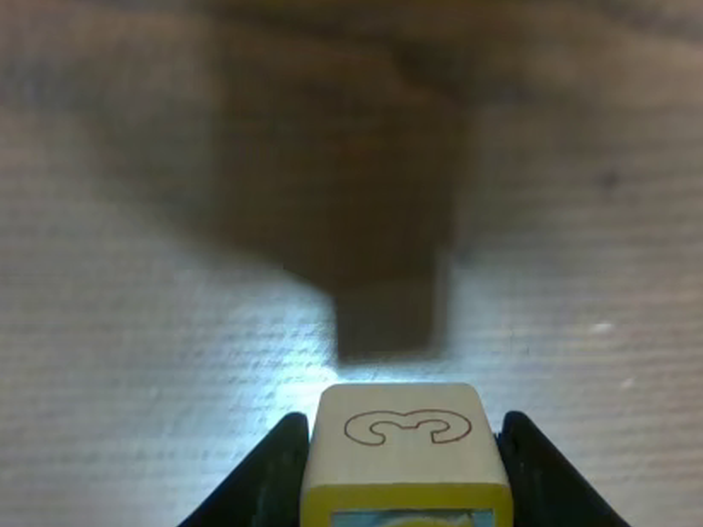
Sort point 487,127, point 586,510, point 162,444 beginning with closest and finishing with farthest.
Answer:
point 586,510 < point 487,127 < point 162,444

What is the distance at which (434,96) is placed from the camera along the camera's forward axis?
0.114 meters

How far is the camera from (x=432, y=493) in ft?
0.236

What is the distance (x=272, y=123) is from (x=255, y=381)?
0.193 ft

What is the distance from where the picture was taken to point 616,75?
0.113 m

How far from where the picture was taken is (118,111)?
0.374 ft

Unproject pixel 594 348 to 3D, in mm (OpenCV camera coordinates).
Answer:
(60, 21, 132)

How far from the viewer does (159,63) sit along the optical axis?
111 millimetres

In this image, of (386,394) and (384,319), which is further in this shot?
(384,319)

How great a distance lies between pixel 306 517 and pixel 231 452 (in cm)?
6.8

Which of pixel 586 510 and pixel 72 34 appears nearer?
pixel 586 510

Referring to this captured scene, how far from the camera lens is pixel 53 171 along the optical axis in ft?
0.385

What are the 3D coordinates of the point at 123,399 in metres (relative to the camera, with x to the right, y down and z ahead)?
(-0.052, 0.031, 0.132)

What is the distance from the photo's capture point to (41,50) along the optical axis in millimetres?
110

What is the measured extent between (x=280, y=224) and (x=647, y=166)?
8.3 centimetres

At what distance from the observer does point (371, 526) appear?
0.242 feet

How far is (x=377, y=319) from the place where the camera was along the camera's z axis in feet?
0.420

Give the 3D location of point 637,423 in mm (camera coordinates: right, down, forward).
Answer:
(74, 42, 138)

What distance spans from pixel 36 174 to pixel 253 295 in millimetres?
50

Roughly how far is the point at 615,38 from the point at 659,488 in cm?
11.7

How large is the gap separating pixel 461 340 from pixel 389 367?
0.059 ft

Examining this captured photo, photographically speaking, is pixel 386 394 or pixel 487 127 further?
pixel 487 127

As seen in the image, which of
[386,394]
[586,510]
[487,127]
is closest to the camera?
[586,510]
